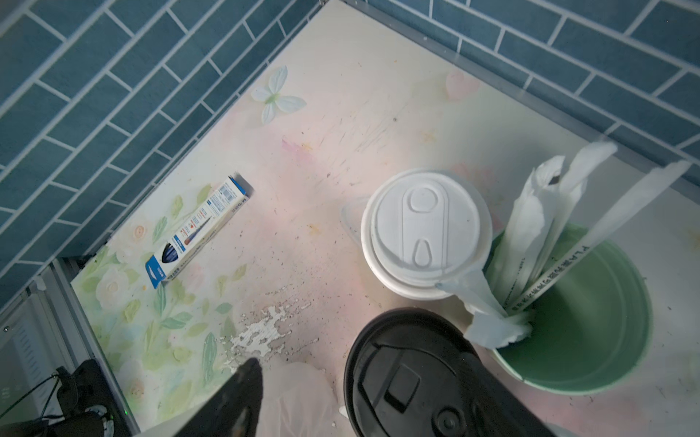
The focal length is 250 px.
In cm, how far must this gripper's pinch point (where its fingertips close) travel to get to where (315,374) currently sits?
27.4

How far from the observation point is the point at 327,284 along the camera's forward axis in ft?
1.168

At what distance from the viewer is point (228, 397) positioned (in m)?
0.073

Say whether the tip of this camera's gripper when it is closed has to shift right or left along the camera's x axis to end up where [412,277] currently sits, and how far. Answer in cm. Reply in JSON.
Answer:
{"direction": "right", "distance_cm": 3.8}

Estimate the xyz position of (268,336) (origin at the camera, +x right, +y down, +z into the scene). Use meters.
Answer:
(-0.121, 0.147, 0.353)

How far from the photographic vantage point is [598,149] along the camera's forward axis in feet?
0.418

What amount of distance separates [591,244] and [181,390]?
1.651 ft

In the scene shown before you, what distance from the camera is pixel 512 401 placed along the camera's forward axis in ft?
0.228

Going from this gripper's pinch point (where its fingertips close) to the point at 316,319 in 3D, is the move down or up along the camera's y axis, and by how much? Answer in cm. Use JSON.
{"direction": "down", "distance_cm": 7.2}

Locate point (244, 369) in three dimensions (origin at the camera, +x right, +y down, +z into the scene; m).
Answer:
(-0.038, 0.046, 0.085)

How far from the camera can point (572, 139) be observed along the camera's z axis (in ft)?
1.110

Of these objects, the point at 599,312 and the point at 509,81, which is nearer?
the point at 599,312

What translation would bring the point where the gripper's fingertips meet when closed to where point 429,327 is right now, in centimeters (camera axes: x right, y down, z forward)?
(4.7, 0.8, 5.9)

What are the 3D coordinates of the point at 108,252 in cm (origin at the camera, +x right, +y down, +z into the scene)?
(-44.6, 4.5, 44.7)

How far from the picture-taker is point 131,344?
39.2cm

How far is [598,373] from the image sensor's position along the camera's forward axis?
163mm

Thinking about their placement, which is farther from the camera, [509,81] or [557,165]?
[509,81]

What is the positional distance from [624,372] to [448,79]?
1.293 ft

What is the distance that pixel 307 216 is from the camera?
0.388 meters

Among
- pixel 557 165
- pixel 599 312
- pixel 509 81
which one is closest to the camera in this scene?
pixel 557 165

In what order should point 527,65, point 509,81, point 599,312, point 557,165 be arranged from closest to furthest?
1. point 557,165
2. point 599,312
3. point 527,65
4. point 509,81

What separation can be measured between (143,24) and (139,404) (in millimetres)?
524

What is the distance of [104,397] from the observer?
1.201ft

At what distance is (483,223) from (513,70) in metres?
0.339

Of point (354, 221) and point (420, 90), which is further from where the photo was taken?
point (420, 90)

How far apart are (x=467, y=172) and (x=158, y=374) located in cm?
54.2

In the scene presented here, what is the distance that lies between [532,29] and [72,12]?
586mm
